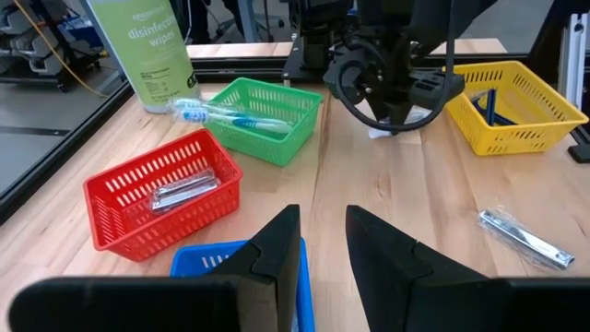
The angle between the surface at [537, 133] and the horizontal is 81°.
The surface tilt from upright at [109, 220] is 12°.
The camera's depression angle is 44°.
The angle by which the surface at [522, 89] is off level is 81°.
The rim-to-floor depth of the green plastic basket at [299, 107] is 4.2 cm.
